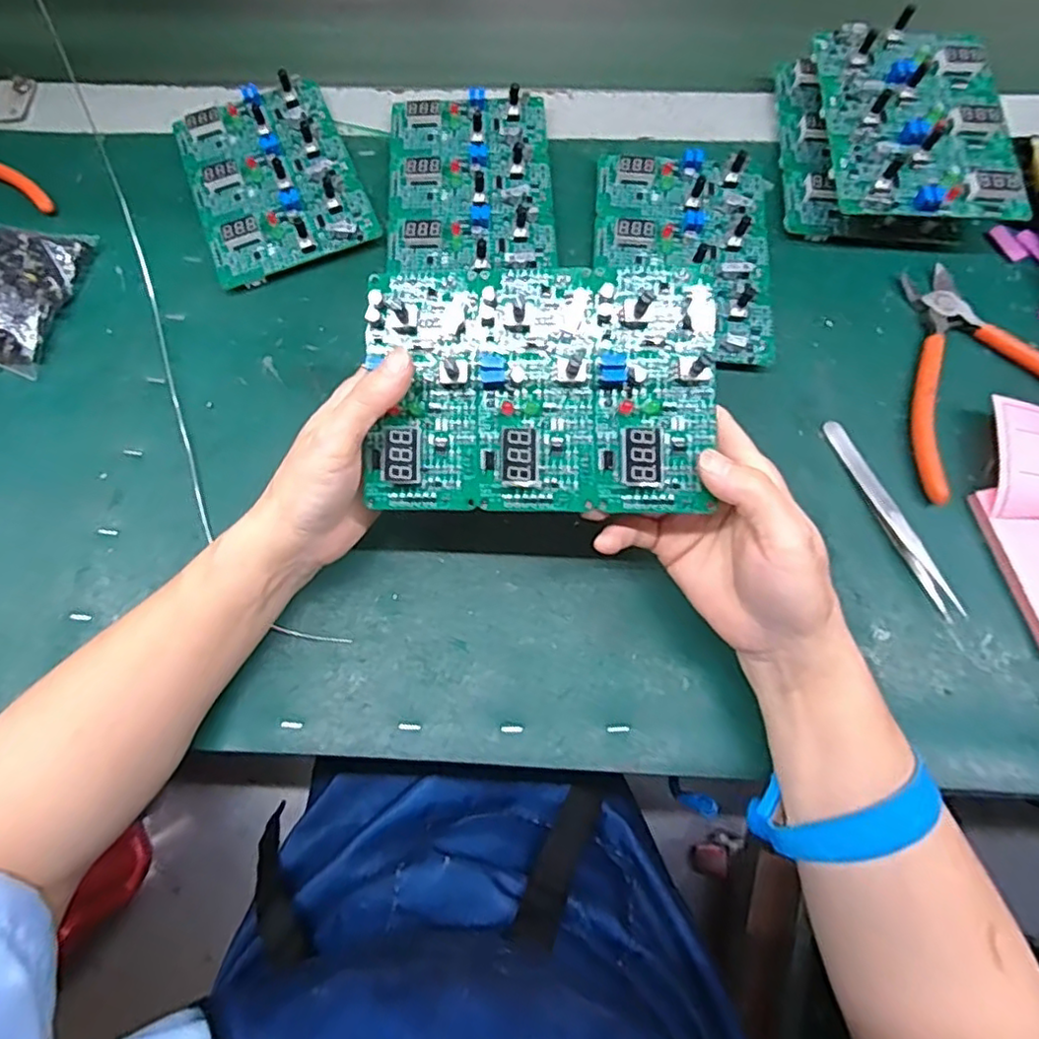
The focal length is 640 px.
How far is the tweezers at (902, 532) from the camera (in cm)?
34.0
